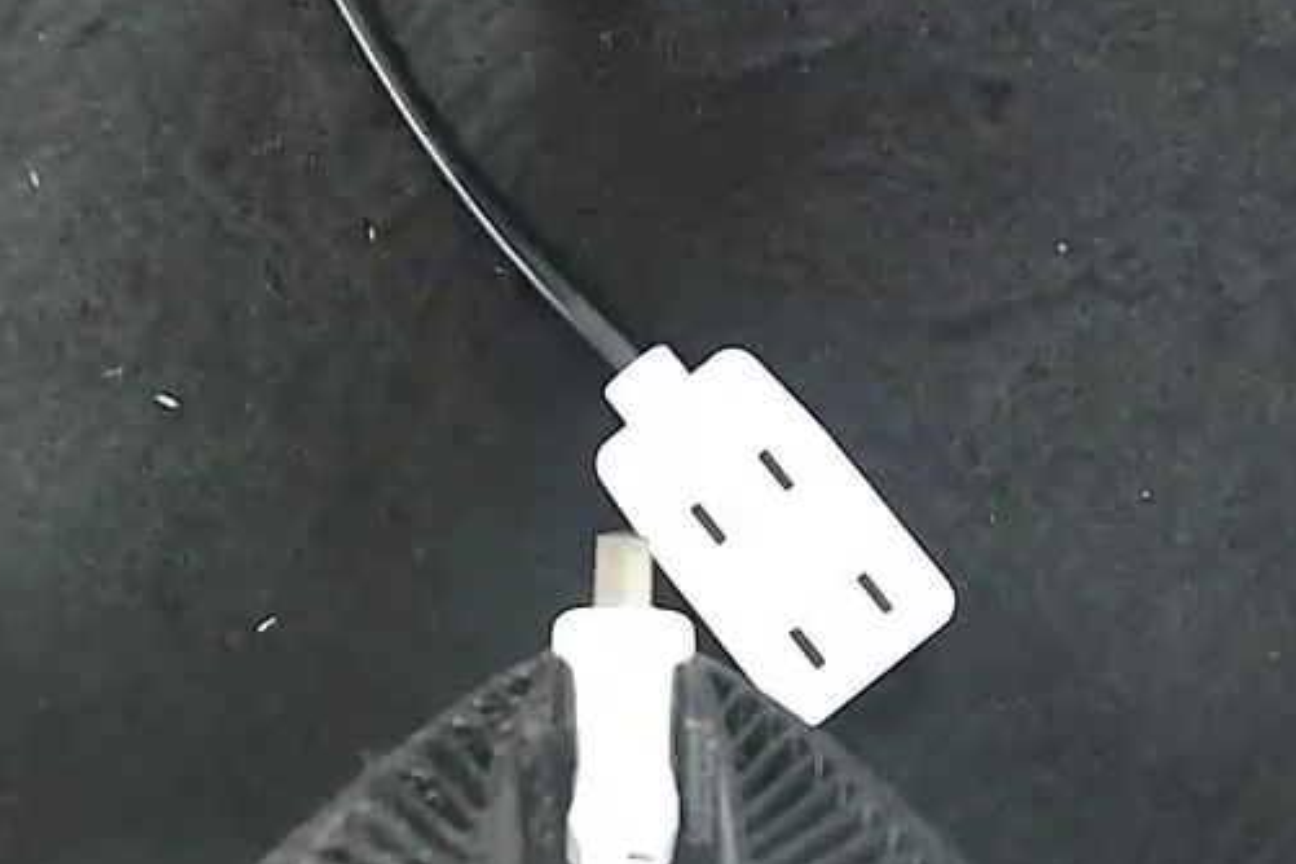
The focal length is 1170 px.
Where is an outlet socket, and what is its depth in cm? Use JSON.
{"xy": [777, 531], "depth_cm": 16.1}
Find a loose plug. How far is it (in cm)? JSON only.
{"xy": [619, 785], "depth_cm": 12.3}
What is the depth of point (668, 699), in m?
0.129
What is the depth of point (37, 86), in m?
0.175
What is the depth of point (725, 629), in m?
0.162
